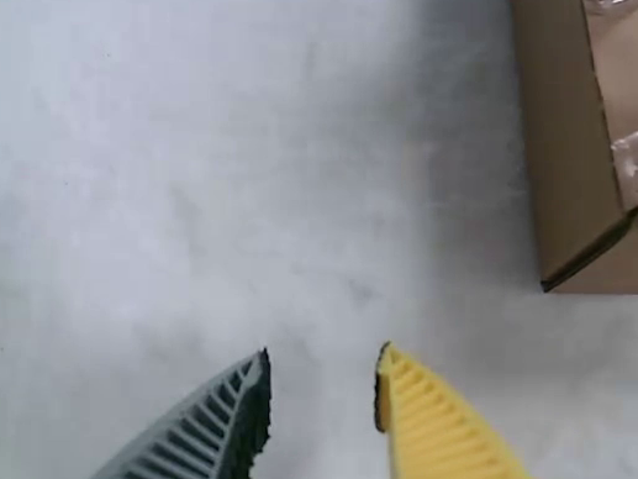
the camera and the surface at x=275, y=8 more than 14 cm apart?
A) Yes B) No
A
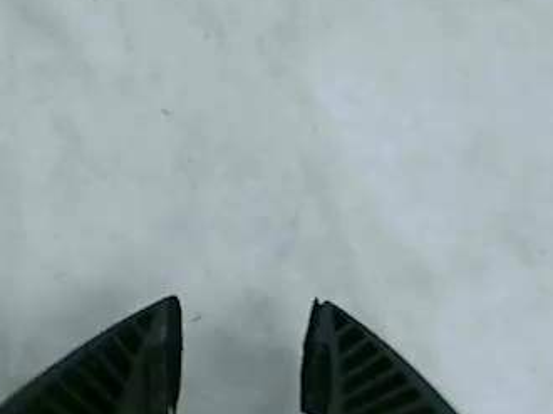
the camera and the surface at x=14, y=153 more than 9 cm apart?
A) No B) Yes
B
